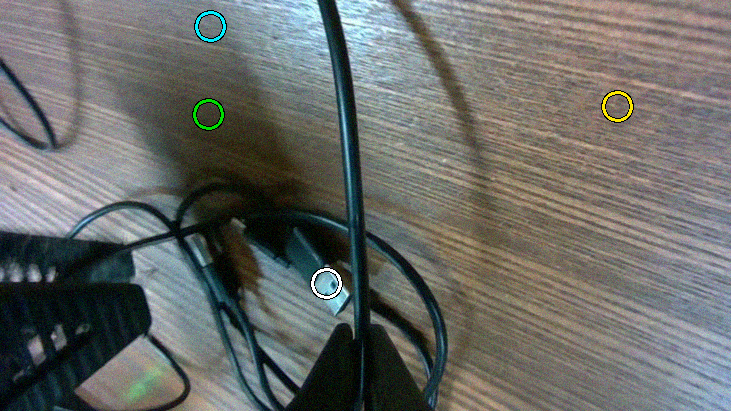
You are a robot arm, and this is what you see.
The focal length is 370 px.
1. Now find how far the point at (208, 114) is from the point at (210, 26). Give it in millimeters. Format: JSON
{"value_mm": 29}
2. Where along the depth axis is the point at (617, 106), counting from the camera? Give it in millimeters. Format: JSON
{"value_mm": 79}
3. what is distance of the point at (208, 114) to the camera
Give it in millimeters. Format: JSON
{"value_mm": 132}
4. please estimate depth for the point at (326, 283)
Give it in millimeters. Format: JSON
{"value_mm": 130}
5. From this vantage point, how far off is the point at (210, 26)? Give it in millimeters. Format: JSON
{"value_mm": 118}
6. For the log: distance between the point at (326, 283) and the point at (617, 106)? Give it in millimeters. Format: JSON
{"value_mm": 98}
